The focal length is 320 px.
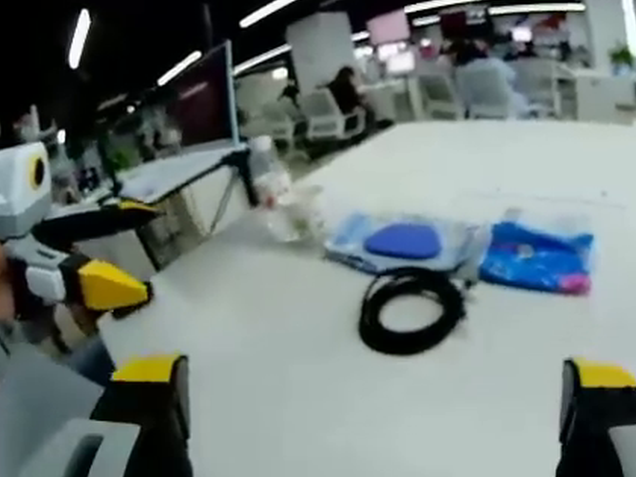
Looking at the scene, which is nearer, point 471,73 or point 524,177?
point 524,177

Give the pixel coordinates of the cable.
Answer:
(412, 306)

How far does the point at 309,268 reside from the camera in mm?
458

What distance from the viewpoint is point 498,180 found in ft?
1.713

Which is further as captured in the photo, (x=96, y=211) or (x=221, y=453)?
(x=96, y=211)

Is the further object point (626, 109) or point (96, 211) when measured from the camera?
point (626, 109)

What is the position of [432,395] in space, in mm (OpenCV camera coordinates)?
(89, 132, 230)

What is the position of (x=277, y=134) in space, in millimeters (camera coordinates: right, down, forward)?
(-551, -1348, 4030)

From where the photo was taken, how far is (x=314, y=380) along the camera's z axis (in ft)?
0.931

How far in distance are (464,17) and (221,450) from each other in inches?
143.80

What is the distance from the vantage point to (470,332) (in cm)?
27.2

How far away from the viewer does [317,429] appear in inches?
9.29

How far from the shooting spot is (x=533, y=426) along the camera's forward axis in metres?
0.168

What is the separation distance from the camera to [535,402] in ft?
0.602

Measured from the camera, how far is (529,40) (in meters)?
3.823

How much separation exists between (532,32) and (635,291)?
5.972m

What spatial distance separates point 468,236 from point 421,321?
0.453 feet

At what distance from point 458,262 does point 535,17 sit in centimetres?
603.6
